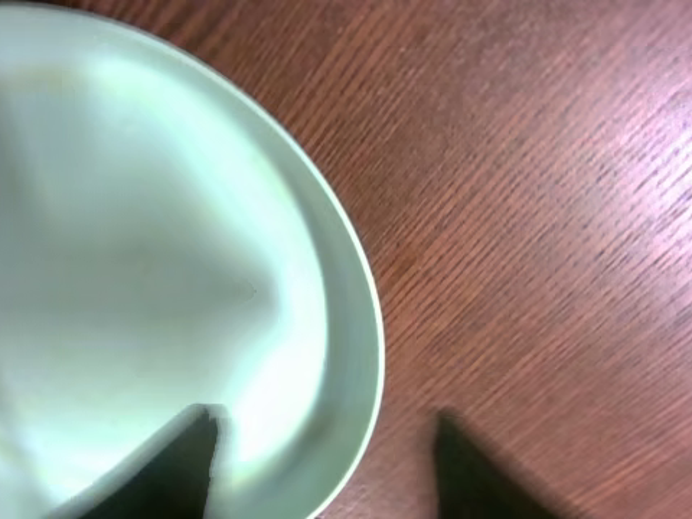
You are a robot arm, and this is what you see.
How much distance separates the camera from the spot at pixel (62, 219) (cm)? It's 14.7 cm away.
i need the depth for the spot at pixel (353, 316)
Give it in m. Roughly 0.151 m from the viewpoint.
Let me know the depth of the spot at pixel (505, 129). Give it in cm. 13.3 cm or so.
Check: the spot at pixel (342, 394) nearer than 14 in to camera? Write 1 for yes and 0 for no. 1
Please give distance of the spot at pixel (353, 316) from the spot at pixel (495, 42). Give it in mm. Looks like 88 mm.
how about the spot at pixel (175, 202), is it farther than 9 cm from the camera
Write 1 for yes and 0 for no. 1
